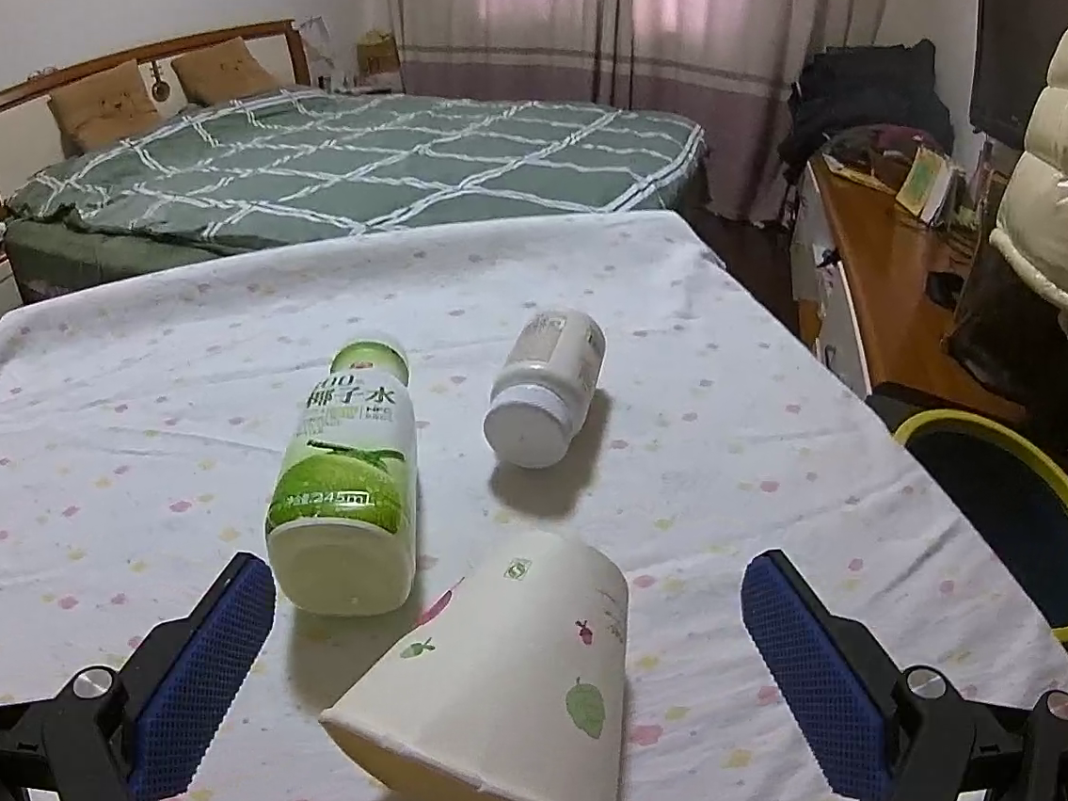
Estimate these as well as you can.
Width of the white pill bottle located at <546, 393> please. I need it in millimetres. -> 45 millimetres
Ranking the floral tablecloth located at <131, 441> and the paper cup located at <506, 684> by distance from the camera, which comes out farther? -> the floral tablecloth
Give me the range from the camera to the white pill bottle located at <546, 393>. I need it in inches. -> 10.4 inches
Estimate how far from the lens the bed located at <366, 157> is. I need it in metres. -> 1.498 metres
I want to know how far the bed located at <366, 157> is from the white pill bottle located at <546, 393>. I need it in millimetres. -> 1467 millimetres
